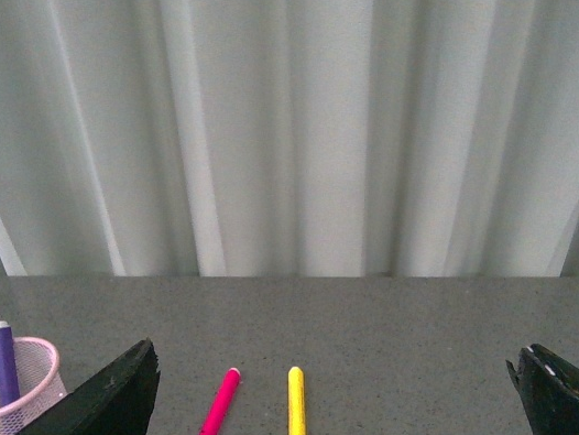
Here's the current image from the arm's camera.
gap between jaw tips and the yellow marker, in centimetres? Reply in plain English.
From the end effector fingertips to the yellow marker it is 33.1 centimeters.
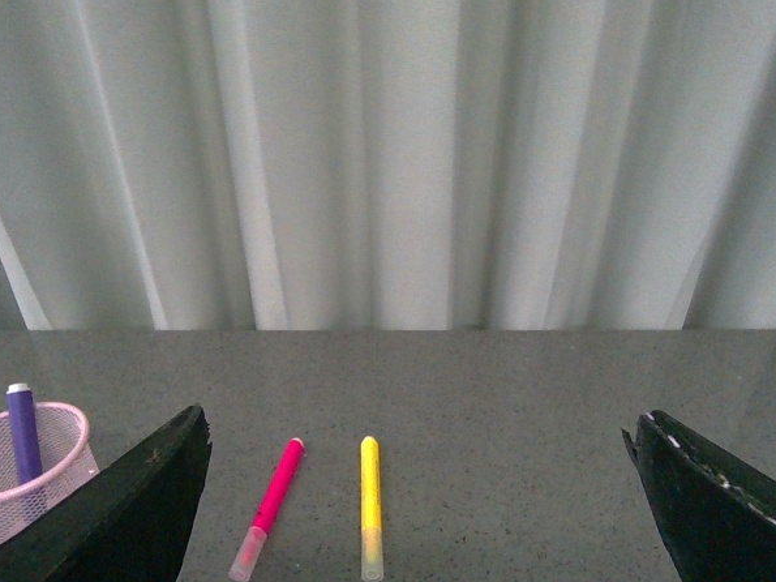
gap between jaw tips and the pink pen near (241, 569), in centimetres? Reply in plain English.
From the end effector fingertips to the pink pen near (241, 569) it is 32.1 centimeters.
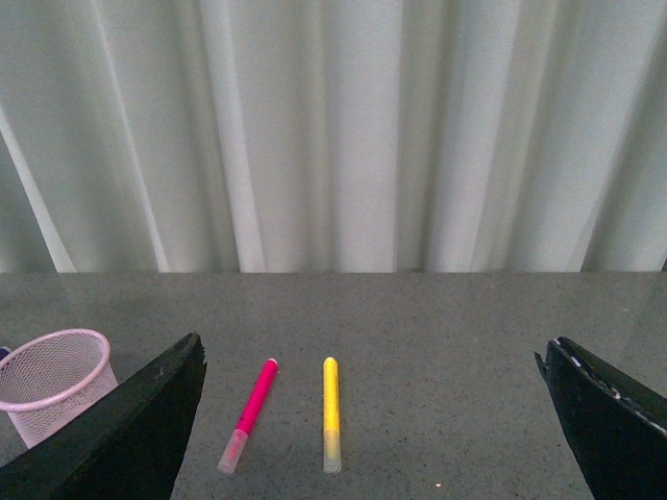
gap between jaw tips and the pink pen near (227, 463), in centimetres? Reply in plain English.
From the end effector fingertips to the pink pen it is 32.5 centimeters.
